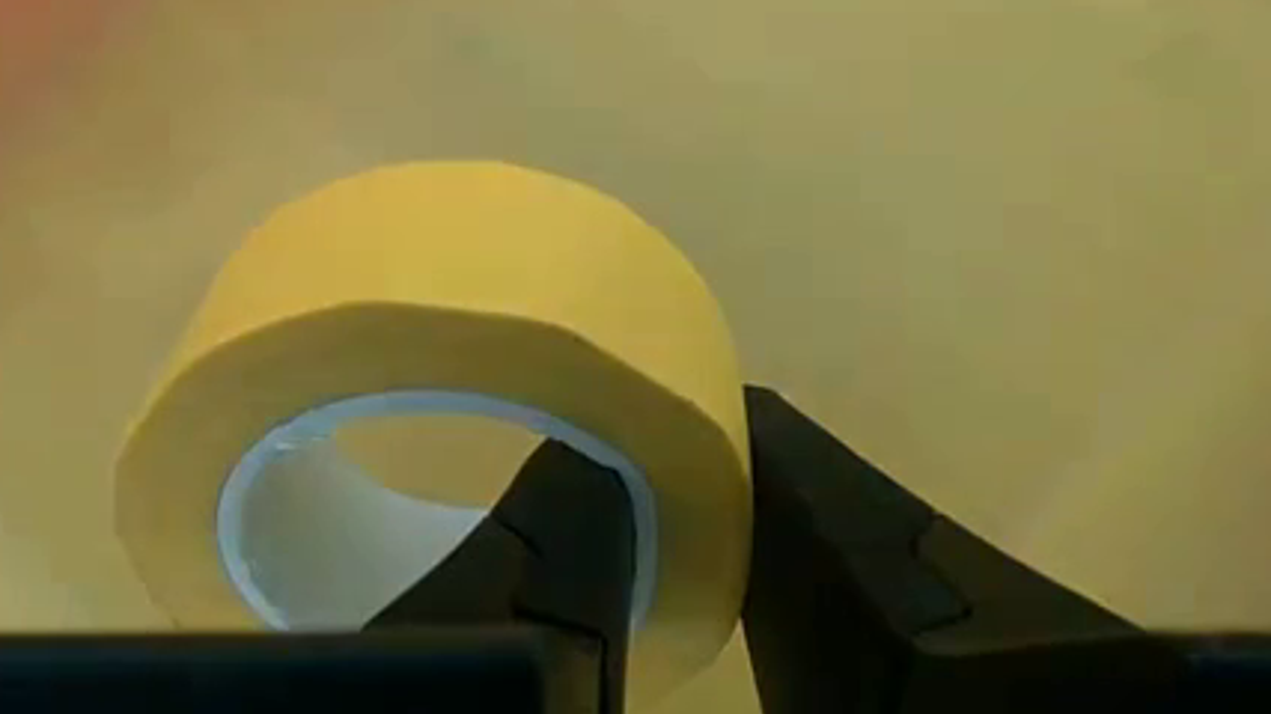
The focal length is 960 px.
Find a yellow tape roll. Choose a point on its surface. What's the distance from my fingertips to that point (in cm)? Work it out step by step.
Where the fingertips would meet: at (672, 429), depth ≈ 10.9 cm
Yellow tape roll: at (459, 287), depth ≈ 7.9 cm
Ahead = object depth − fingertip depth = 7.9 − 10.9 = -3.0 cm
Right of the fingertips ≈ -2.0 cm
Down from the fingertips ≈ -1.7 cm
Total distance = √(ahead² + right² + down²) = √((-3.0)² + (-2.0)² + (-1.7)²) = 4.0 cm
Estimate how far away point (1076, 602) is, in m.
0.061
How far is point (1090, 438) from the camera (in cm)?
15.0
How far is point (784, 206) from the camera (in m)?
0.158
